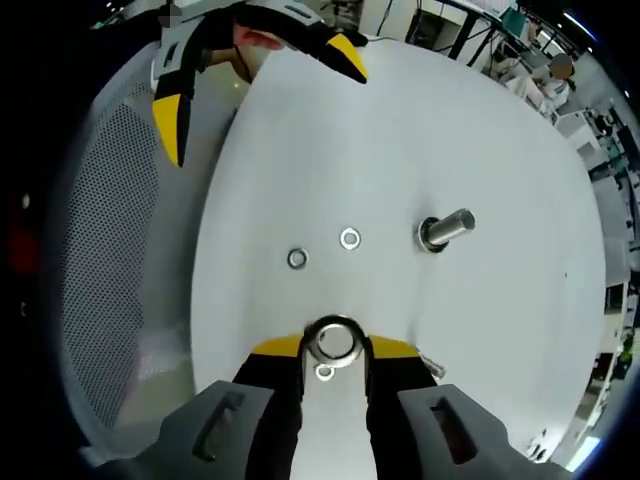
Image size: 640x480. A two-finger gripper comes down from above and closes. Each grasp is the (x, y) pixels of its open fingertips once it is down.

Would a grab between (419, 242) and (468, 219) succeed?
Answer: Yes

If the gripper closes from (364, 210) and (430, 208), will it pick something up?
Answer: No

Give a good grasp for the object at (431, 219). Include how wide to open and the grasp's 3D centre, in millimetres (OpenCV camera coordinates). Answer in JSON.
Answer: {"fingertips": [[433, 208], [452, 253]], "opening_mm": 41, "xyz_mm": [99, -12, 161]}

